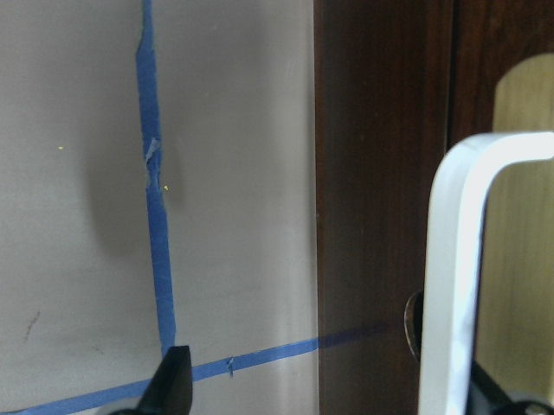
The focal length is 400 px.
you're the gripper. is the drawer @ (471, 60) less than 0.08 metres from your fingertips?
No

